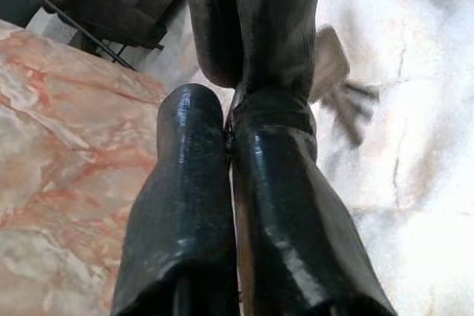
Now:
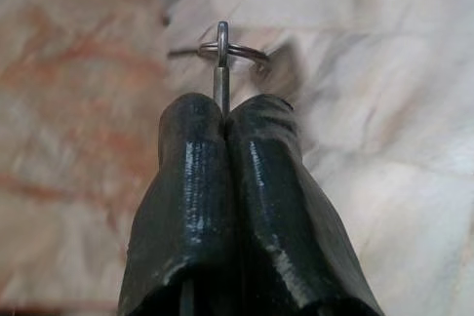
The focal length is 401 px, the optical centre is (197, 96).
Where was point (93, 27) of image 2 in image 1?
[105, 138]
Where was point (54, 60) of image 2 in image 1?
[72, 182]
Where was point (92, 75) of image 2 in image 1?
[111, 187]
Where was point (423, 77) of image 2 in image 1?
[438, 119]
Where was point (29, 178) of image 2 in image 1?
[63, 313]
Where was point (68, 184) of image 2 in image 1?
[103, 309]
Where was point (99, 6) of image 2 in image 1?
[109, 115]
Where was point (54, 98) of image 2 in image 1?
[77, 221]
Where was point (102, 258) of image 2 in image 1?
out of view
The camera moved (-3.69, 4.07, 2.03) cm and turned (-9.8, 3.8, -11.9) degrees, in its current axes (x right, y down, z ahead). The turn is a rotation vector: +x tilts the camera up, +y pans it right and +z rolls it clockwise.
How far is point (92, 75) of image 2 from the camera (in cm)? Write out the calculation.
Same point in image 1: (111, 187)
Lens distortion: small
With the camera's turn undone = (111, 187) rotated by (9.8, -3.8, 11.9) degrees = (75, 96)
Disparity in y = 96 − 75 = 21 px
Pixels from centre = 96 − 96 = 0 px
Depth = (focal length × move down − pixels from centre × move ahead) ÷ disparity = (401 × 4.07 − 0 × 2.03) ÷ 21 = (1632.07 − 0) ÷ 21 = 1632.07 ÷ 21 = 77.7 cm
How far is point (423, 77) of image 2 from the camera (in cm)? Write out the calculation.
Same point in image 1: (438, 119)
Lens distortion: small
With the camera's turn undone = (438, 119) rotated by (9.8, -3.8, 11.9) degrees = (400, 96)
Disparity in x = 400 − 423 = -23 px
Pixels from centre = 400 − 197 = 203 px
Depth = (focal length × move right − pixels from centre × move ahead) ÷ disparity = (401 × (-3.69) − 203 × 2.03) ÷ (-23) = (-1479.69 − 412.09) ÷ (-23) = -1891.78 ÷ (-23) = 82.3 cm
